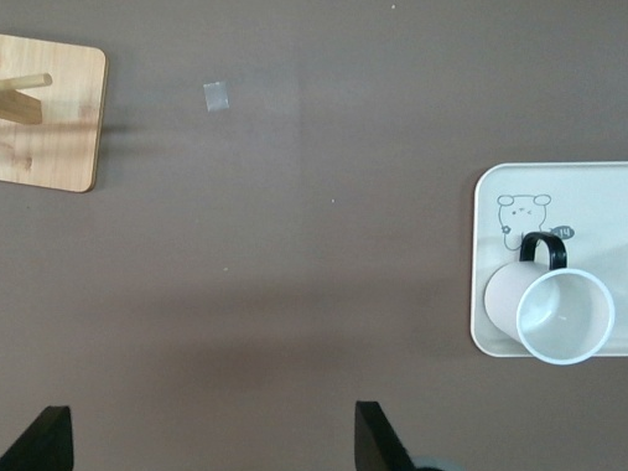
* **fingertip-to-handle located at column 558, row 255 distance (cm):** 44.3
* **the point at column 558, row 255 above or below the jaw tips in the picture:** above
